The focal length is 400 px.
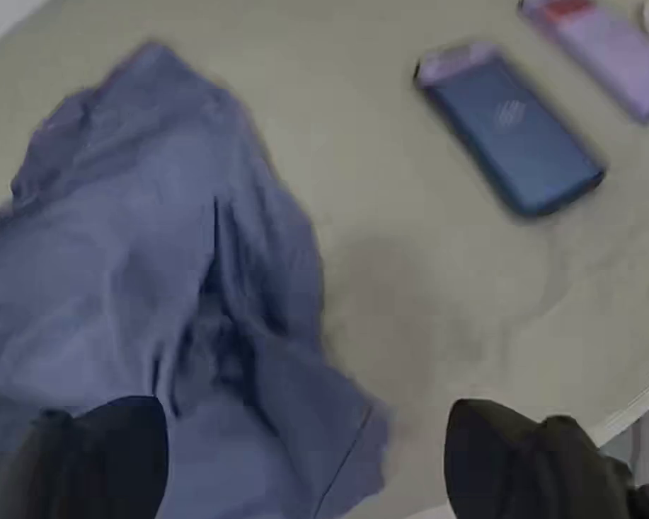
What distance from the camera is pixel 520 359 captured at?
0.191 metres

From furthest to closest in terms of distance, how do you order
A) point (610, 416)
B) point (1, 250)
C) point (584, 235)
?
point (1, 250), point (584, 235), point (610, 416)

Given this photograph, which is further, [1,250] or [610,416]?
[1,250]

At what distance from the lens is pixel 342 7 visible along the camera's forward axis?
0.336 metres

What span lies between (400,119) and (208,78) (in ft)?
0.604

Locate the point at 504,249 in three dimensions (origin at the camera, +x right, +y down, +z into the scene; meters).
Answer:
(0.103, -0.005, 0.216)

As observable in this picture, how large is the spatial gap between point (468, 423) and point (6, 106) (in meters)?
0.668

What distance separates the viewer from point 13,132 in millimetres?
393

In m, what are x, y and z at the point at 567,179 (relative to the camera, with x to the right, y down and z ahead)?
(0.151, -0.046, 0.217)

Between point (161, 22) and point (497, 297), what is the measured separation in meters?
0.478

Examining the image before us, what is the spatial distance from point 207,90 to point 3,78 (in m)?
0.537

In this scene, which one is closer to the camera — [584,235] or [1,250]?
[584,235]

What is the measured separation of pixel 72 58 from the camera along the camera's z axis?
1.453 ft

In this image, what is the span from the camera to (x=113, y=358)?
0.736ft

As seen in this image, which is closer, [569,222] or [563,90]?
[569,222]

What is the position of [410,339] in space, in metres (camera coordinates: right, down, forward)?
(0.046, 0.043, 0.208)

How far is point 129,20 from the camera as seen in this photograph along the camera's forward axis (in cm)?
44.9

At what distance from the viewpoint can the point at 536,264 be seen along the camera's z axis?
0.681 ft

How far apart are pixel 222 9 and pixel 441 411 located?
445mm

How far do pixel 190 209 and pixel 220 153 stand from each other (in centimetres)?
4.7

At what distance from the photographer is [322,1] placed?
347mm

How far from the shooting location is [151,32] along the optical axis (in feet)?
1.330

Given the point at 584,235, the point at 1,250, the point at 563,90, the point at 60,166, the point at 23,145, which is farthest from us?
the point at 23,145
